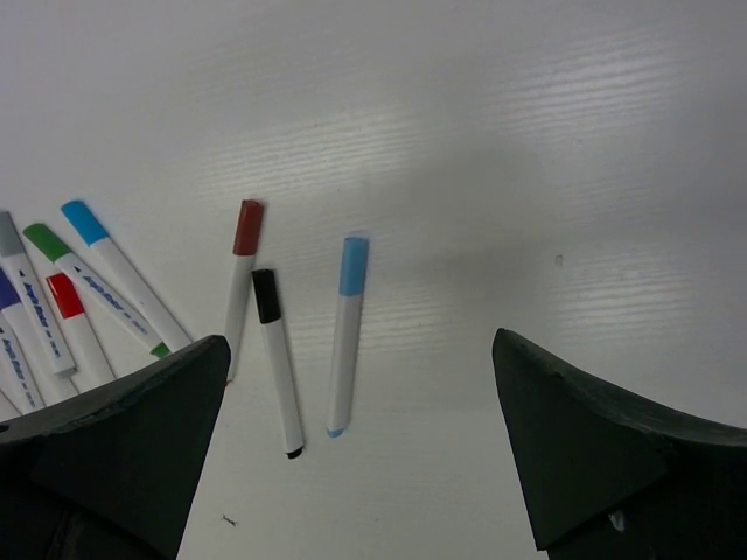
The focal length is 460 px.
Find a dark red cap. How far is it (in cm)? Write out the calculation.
Pixel: (252, 209)
Opposite edges: (243, 255), (254, 200)
Apparent size = √((254 − 243)² + (255 − 200)²) = 56 px
Real size ≈ 3.2 cm
Distance = focal length × real size / apparent size = 460 × 3.2 / 56 = 26.3 cm
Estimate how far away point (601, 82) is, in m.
0.207
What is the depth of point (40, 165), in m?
0.292
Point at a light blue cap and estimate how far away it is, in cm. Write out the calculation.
Pixel: (76, 210)
Opposite edges: (68, 202), (98, 239)
Apparent size = √((98 − 68)² + (239 − 202)²) = 48 px
Real size ≈ 3.0 cm
Distance = focal length × real size / apparent size = 460 × 3.0 / 48 = 28.8 cm
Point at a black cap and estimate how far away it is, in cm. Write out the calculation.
Pixel: (265, 288)
Opposite edges: (262, 270), (271, 322)
Apparent size = √((271 − 262)² + (322 − 270)²) = 53 px
Real size ≈ 3.1 cm
Distance = focal length × real size / apparent size = 460 × 3.1 / 53 = 26.9 cm
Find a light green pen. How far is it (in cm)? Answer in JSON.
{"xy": [37, 233], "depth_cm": 30.1}
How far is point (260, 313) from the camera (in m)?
0.272
